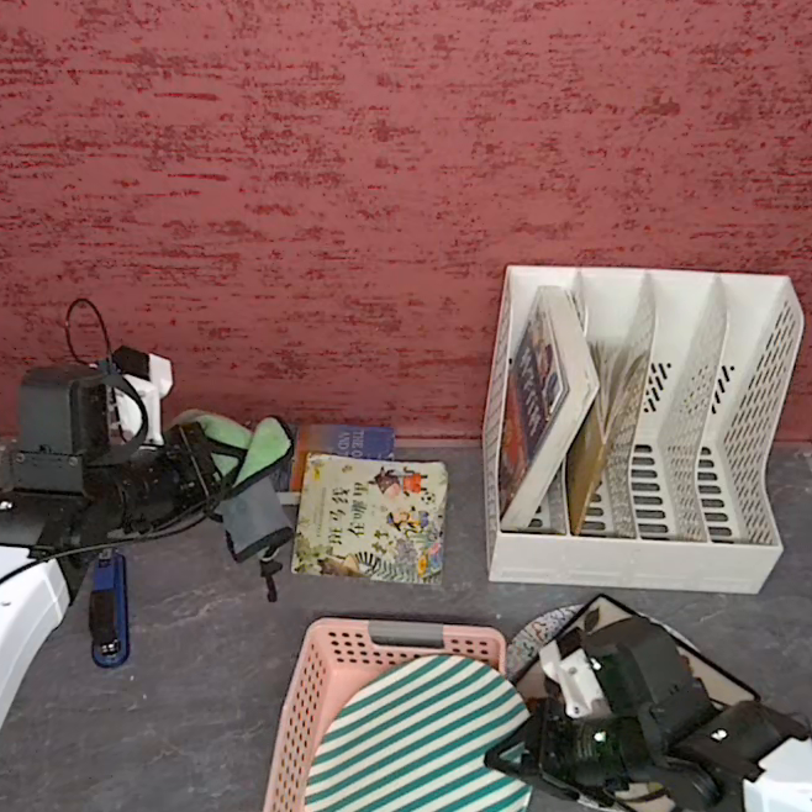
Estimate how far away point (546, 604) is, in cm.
107.1
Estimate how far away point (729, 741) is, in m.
0.61
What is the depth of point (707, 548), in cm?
102.6
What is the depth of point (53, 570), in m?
0.56
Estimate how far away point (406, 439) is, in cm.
126.7
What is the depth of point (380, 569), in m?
1.10
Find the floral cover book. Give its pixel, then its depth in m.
(359, 517), 1.130 m
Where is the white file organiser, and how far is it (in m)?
(638, 428), 1.047 m
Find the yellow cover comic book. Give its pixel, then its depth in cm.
(606, 435), 92.1 cm
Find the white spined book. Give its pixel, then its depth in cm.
(555, 388), 95.1 cm
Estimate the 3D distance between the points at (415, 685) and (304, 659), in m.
0.12
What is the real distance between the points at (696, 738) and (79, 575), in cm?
43.8
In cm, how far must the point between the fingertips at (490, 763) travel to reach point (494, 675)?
8.8
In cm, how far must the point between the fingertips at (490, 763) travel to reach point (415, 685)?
13.1
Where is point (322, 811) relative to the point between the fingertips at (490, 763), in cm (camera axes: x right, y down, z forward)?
-15.9, 6.6, 6.9
